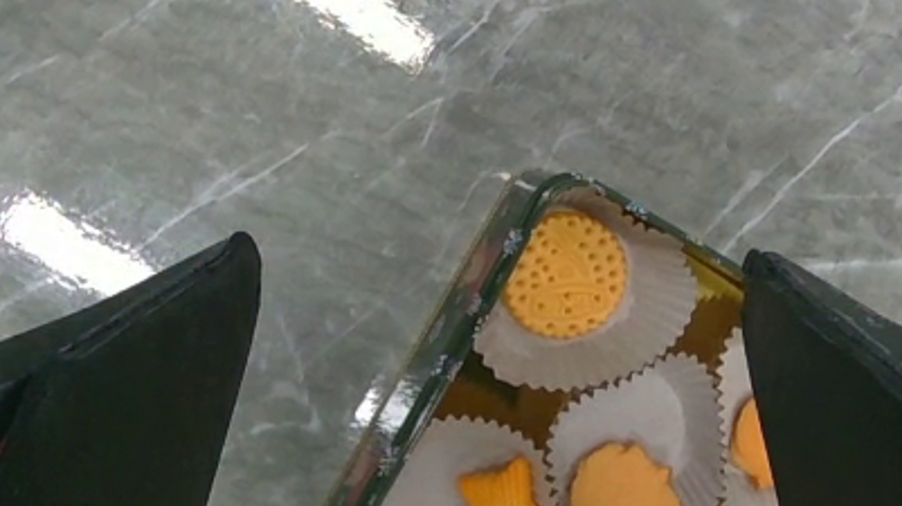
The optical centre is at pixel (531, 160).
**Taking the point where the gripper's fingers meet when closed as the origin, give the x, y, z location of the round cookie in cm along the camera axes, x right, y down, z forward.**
(1.7, 2.4, 17.7)

